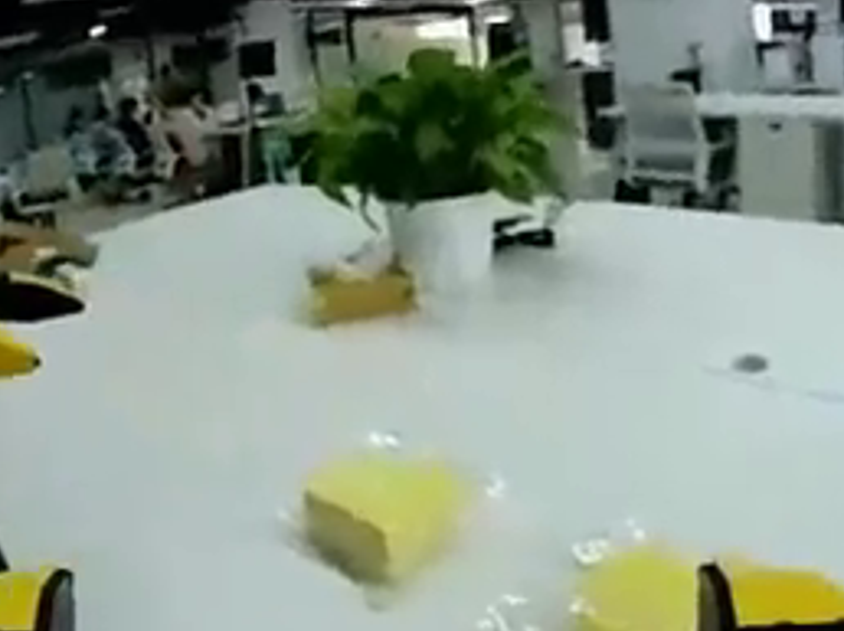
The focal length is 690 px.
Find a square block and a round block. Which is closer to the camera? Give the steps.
Square block: pixel (381, 511), depth ≈ 41.3 cm
Round block: pixel (642, 619), depth ≈ 29.1 cm
Comparison: 29.1 < 41.3
Answer: round block
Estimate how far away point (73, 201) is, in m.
5.311
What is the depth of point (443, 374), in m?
0.690
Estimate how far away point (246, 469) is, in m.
0.556
